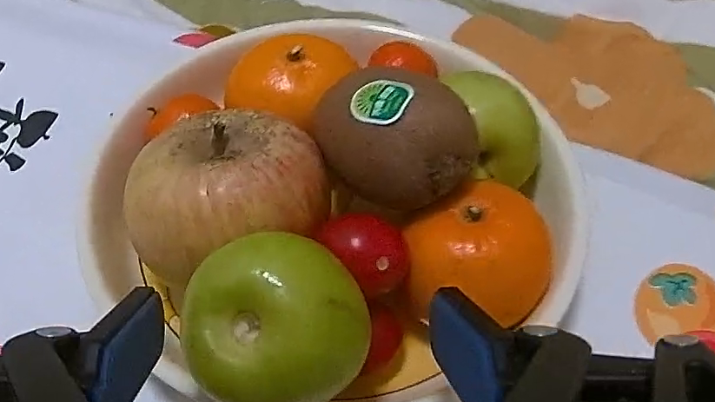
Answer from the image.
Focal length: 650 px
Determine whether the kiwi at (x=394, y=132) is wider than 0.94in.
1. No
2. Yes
2
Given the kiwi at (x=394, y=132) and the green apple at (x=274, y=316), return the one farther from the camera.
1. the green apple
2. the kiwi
2
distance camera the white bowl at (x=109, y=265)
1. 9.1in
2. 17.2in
1
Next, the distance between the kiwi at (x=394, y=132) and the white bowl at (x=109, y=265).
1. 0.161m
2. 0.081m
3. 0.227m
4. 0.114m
4
